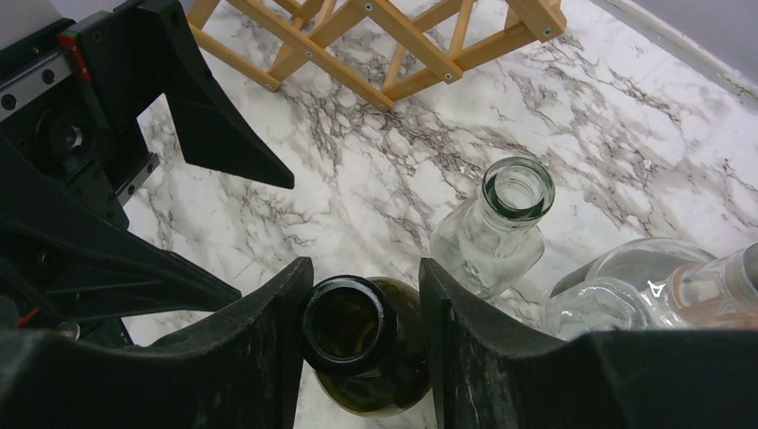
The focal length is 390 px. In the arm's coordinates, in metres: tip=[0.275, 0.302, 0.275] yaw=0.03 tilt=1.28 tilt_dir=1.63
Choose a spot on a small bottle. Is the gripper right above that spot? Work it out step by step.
Small bottle: pixel (656, 285)
Where the gripper would land: (395, 337)
Offset right in the picture ~ 0.168 m
Offset up in the picture ~ 0.012 m
Picture right, in the arm's axes = (cos(yaw), sin(yaw)) = (cos(0.03), sin(0.03)) = (1.000, 0.030)
Picture up, in the arm's axes = (-sin(yaw), cos(yaw)) = (-0.030, 1.000)
Move = offset right * picture right + offset up * picture up = 0.168 * (1.000, 0.030) + 0.012 * (-0.030, 1.000) = (0.168, 0.017) m
Target = tip + move = (0.275, 0.302) + (0.168, 0.017) = (0.443, 0.319) m
Length of the move = sqrt(0.168**2 + 0.017**2) = 0.169 m
Lined up (within 0.02 m)? 0.169 >= 0.02, so no
